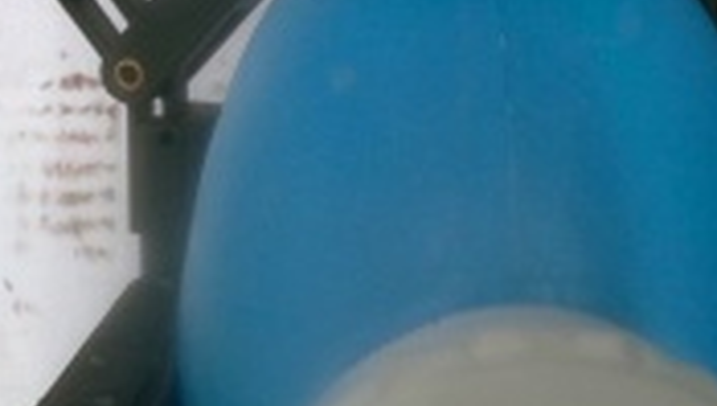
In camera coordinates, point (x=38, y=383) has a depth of 14.1 inches.
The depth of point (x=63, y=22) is 13.7 inches.
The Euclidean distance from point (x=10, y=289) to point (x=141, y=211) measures 9.1 inches.
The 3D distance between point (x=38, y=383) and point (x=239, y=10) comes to 10.2 inches.
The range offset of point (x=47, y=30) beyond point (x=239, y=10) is 8.0 inches.
